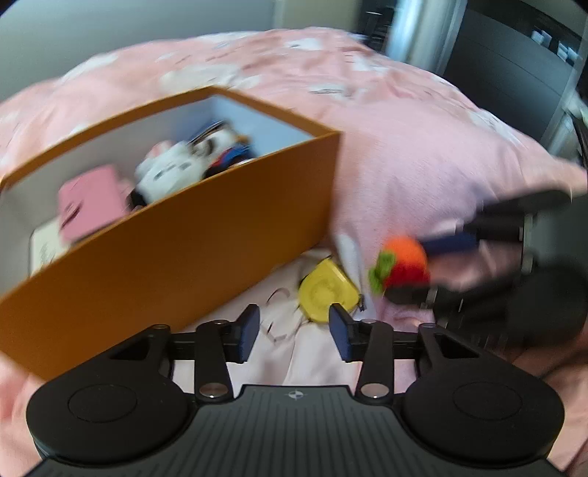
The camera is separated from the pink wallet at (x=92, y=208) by 0.22 m.
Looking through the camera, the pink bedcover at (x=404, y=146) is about 0.23 m away.
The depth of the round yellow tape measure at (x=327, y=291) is 0.25 m.
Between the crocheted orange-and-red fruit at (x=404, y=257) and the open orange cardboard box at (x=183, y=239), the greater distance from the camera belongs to the crocheted orange-and-red fruit.
